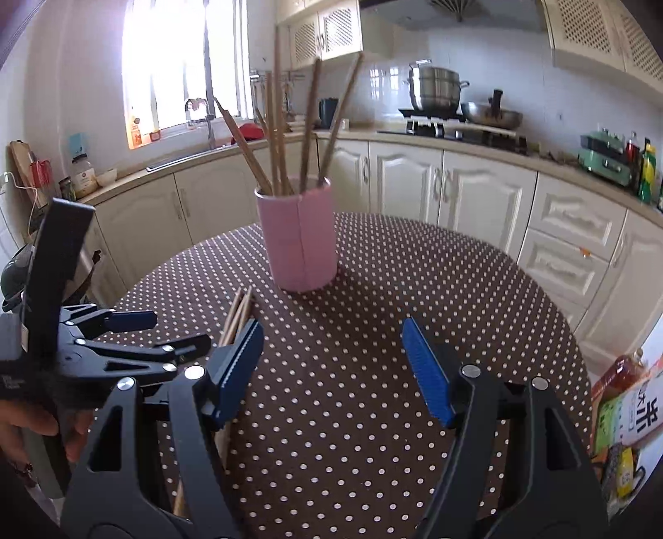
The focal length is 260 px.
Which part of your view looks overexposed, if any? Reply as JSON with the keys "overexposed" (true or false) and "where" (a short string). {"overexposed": true, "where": "the window above the sink"}
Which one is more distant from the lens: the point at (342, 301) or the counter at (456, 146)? counter at (456, 146)
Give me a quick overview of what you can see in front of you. I'm looking at a kitchen with a round table covered in a brown cloth with white dots, and a pink cup holding several sticks stands on it. My black gripper with blue finger pads is in the foreground, along with part of another similar gripper and a person's hand at the left. Behind the table are white cabinets, a stove with cookware on it and a bright window.
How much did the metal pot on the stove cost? The photo can't show what the pot cost.
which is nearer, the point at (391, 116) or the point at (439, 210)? point at (439, 210)
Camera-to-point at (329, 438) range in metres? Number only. 0.137
